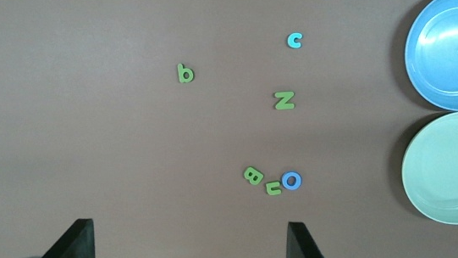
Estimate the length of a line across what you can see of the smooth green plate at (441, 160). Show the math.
Actual size ≈ 18.4 cm
Opposite edges: (441, 117), (441, 221)
Size in the image = 221 − 117 = 104 px
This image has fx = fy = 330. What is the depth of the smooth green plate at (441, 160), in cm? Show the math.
Distance = focal length × actual size ÷ size in the image = 330 × 18.4 ÷ 104 = 58.4 cm
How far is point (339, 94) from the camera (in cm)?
56.4
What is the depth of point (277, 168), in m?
0.587
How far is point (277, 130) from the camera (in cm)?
57.7
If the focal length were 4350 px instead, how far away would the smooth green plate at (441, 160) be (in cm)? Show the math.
Distance = focal length × actual size ÷ size in the image = 4350 × 18.4 ÷ 104 = 769.6 cm
